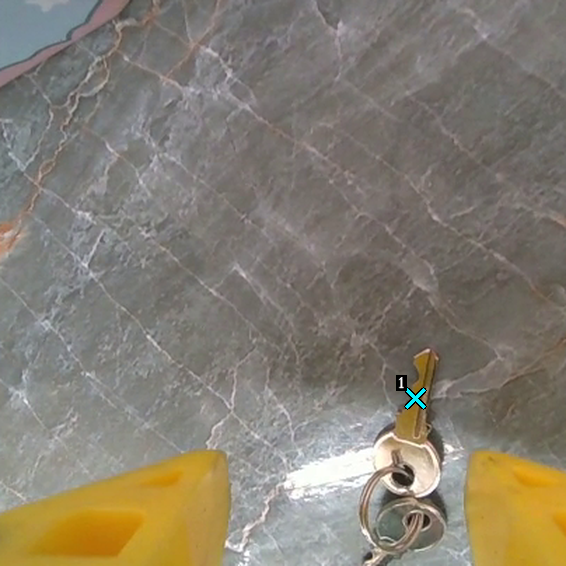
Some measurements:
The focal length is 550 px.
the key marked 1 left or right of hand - right
